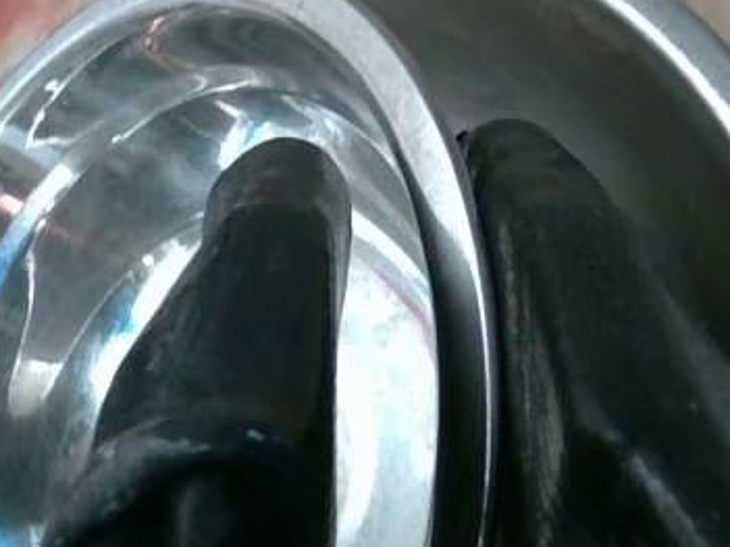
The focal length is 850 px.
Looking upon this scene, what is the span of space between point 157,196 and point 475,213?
102 mm

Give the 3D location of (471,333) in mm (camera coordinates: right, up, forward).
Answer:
(9, -5, 71)

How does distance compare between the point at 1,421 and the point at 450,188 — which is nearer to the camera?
the point at 450,188

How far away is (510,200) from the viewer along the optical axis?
79mm

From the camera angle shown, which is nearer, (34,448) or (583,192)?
(583,192)

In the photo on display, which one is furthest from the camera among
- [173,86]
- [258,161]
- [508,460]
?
[173,86]

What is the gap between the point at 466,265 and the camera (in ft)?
0.243

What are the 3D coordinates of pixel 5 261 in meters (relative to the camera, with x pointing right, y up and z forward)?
(-0.073, 0.003, 0.170)

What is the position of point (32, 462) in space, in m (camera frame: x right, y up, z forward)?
(-0.068, -0.038, 0.171)

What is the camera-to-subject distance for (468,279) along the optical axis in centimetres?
7.3

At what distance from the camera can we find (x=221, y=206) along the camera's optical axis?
0.258 ft

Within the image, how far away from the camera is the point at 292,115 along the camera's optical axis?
5.55 inches

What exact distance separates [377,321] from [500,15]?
53mm

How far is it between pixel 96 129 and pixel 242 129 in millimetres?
31

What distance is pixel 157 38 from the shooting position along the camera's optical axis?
14.0cm

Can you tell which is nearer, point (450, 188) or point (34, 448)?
point (450, 188)

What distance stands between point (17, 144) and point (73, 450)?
6.1 centimetres

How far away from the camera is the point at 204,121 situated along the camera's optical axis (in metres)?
0.153

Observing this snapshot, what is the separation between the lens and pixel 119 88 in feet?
0.499

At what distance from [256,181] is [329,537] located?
3.4 cm

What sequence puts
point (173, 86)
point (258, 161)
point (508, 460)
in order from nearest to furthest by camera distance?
point (508, 460) < point (258, 161) < point (173, 86)

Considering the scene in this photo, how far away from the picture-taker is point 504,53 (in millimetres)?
138
